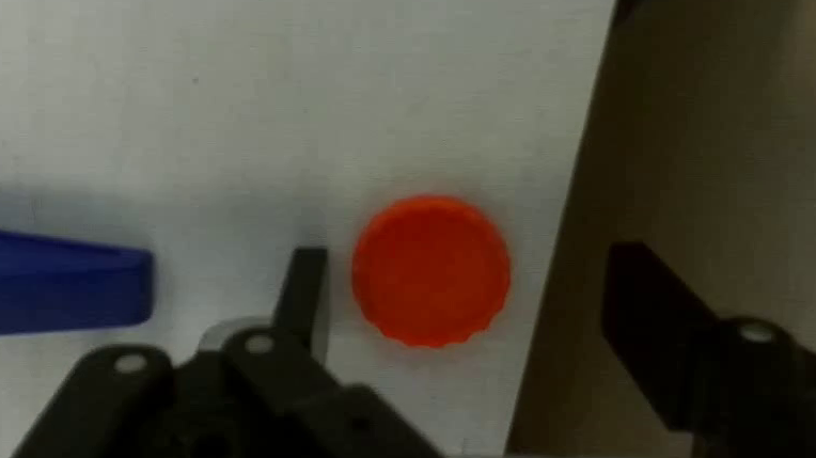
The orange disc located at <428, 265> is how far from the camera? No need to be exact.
16 cm

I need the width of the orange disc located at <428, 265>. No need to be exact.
3 cm

